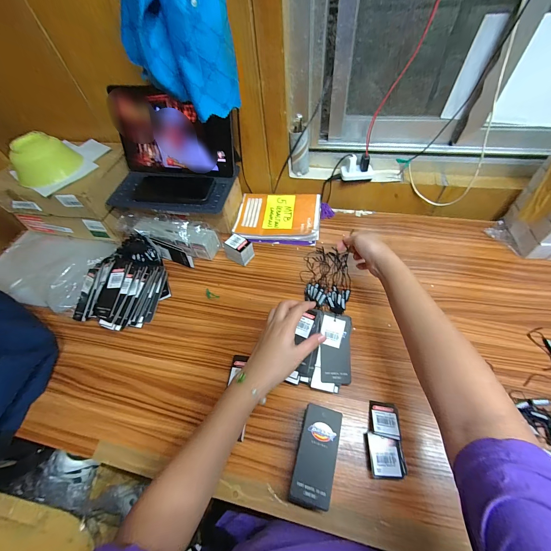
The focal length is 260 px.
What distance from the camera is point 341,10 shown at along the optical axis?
1.468ft

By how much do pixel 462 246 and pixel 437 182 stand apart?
155mm

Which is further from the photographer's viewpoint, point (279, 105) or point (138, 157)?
point (138, 157)

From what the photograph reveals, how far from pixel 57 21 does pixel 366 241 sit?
68.9 centimetres

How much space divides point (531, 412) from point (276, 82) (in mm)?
685

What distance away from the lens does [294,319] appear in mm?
372

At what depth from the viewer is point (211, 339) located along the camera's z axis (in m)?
0.501

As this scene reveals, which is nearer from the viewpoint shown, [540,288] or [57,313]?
[540,288]

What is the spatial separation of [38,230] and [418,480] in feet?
3.205

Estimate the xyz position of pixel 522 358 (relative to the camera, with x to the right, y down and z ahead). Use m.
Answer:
(0.411, 0.137, 0.431)

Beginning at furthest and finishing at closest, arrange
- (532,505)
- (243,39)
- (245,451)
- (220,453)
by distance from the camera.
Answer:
1. (243,39)
2. (245,451)
3. (220,453)
4. (532,505)

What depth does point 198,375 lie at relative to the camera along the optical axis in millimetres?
455

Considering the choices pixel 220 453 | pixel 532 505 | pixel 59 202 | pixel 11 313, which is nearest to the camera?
pixel 532 505

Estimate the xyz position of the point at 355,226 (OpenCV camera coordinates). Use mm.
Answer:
(197, -120, 637)

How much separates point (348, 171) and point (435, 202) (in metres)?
0.226

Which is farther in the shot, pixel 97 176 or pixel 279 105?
pixel 97 176

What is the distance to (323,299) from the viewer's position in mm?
511

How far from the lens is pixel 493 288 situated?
1.623 ft

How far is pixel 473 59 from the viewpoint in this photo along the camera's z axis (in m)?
0.472

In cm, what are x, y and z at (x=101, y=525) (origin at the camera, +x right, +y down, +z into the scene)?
(-23.3, 33.7, 35.1)

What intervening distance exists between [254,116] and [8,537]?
78.0 centimetres

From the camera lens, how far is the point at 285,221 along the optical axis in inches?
25.23

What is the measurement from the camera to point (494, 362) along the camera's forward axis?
43.2 cm
